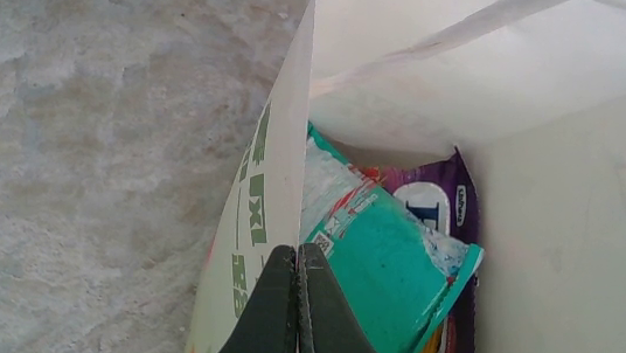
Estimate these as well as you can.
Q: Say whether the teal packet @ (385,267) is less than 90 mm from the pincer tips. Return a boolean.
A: False
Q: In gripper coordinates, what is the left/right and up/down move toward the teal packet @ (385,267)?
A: 48 mm to the right, 109 mm down
